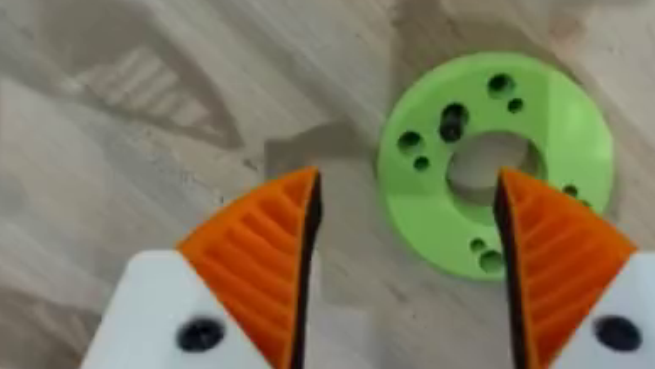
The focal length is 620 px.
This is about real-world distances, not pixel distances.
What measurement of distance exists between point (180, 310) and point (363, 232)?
0.427ft

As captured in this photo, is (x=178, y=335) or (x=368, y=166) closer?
(x=178, y=335)

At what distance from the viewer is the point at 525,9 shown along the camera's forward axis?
0.23 metres

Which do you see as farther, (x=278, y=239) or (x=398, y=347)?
(x=398, y=347)

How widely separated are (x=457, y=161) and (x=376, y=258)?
0.184 ft

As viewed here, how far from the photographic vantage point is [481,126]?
226mm

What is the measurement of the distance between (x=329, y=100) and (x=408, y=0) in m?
0.05

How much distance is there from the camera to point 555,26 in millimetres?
225

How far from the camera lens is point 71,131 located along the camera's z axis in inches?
10.41

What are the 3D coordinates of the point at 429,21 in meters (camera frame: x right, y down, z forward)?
(0.038, -0.062, 0.231)

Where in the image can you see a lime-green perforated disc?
[496, 161]

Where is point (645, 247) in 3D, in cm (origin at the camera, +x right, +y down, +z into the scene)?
(13.5, 2.7, 25.1)

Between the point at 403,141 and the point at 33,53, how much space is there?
0.15m

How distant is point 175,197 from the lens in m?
0.27

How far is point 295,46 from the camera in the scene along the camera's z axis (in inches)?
9.47

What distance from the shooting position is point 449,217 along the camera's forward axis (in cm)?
24.1

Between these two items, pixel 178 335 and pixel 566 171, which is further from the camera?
pixel 566 171

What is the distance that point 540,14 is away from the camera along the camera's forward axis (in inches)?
8.83
